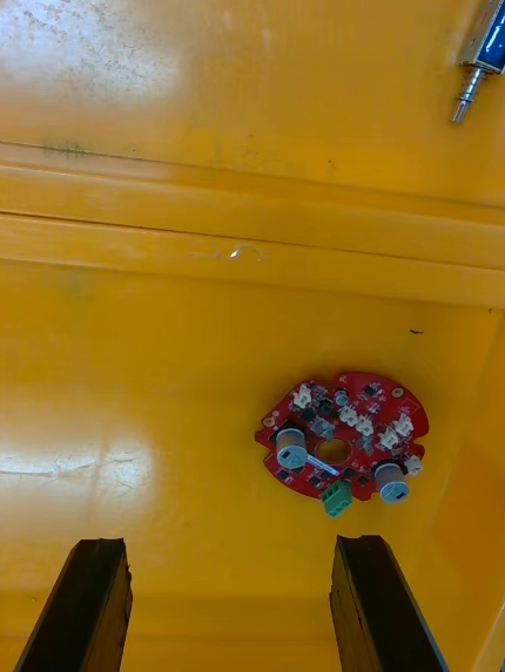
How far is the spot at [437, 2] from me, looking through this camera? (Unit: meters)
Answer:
About 0.19 meters from the camera.
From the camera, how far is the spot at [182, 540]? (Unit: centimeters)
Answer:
It's 29 centimeters away.
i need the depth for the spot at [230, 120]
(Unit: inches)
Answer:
Its depth is about 8 inches.
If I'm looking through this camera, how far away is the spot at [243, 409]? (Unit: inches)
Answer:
Close to 10 inches.
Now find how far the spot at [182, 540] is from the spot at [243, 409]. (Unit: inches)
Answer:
Just about 4 inches.
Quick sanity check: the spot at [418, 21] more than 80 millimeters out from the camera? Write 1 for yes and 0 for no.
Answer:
1
